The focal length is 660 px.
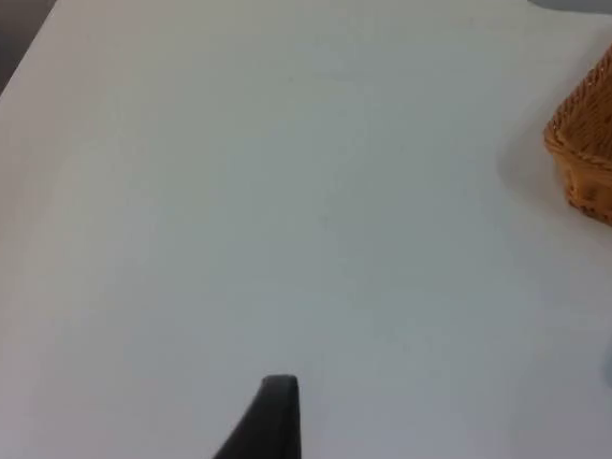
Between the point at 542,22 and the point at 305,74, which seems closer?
the point at 305,74

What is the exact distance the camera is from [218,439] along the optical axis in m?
0.398

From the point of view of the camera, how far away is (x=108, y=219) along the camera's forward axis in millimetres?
510

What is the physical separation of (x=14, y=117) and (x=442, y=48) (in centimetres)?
41.1

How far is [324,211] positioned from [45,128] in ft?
0.842

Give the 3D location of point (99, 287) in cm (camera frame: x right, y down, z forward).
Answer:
(-14.6, 4.1, 46.9)

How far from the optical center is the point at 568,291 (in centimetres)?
47.4

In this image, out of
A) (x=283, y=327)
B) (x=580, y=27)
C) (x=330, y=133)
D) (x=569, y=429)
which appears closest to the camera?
(x=569, y=429)

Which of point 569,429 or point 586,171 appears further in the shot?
point 586,171

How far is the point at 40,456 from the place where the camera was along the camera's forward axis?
15.32 inches

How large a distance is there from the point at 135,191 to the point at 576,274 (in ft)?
1.128

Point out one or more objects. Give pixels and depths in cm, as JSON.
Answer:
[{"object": "wicker basket", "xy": [608, 148], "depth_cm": 56.5}]

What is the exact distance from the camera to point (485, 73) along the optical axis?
643 millimetres

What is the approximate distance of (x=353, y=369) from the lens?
0.430 m

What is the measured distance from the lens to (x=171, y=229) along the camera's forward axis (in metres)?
0.505

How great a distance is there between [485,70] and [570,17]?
0.145 meters

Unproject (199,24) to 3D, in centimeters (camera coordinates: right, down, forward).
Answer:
(-11.0, -21.2, 68.9)

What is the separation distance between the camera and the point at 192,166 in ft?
1.810
